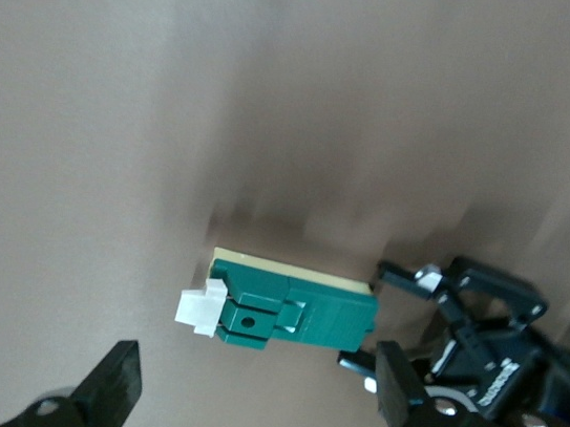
Query: From point (271, 248), how far is the load switch at (283, 307)? Answer in mm. A rough figure will do. Spell it out.
Result: forty-three millimetres
Query: From point (14, 205), how far is point (96, 254)? Answer in mm. A rough figure will do. Spell it out.
Result: sixty millimetres
Query: From point (493, 312), how far is point (167, 51)? Answer in mm. A rough figure will do. Spell it out.
Result: three hundred twelve millimetres
Query: From point (245, 310), how far is point (110, 332)? Answer in mm. A rough figure will do. Spell it out.
Result: one hundred twenty-two millimetres
Query: How far does point (167, 51) lie from the point of view of this shot? Answer in mm. A rough figure will do. Spell it out.
Result: two hundred thirty-two millimetres
Query: please estimate depth for the load switch at (283, 307)
Answer in mm. A rough figure will do. Spell it out.
Result: two hundred seventy-four millimetres
Query: Give the depth of point (245, 310) relative to the camera. Answer in mm. A rough figure will do. Spell it out.
Result: two hundred fifty-three millimetres
